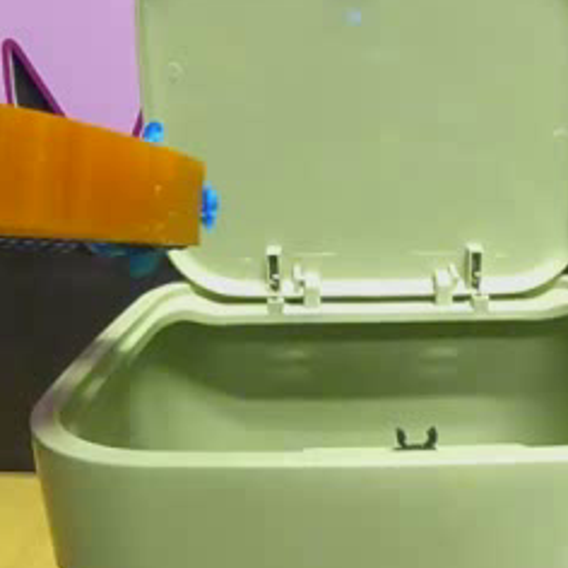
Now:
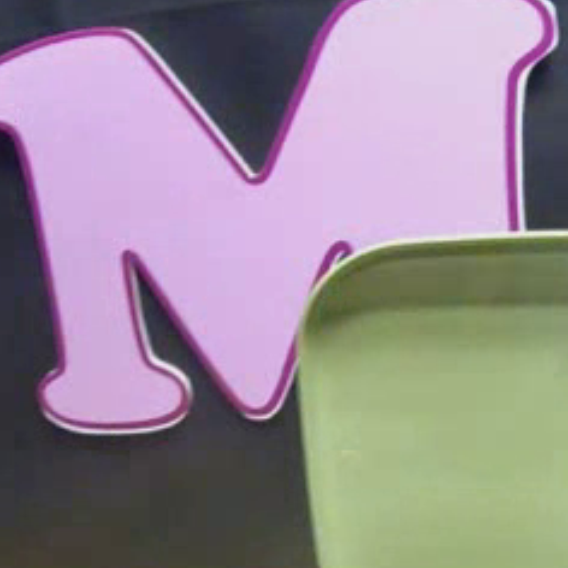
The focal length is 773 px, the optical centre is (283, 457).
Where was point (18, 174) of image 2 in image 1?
out of view
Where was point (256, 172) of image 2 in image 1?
out of view
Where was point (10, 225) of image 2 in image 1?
out of view
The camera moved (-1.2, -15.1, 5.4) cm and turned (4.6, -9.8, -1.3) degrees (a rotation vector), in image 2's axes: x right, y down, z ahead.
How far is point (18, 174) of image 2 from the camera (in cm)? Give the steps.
In image 1: out of view, so can't triangulate
Depth ≈ 44.1 cm
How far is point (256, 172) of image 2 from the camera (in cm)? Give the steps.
In image 1: out of view, so can't triangulate
Depth ≈ 40.7 cm
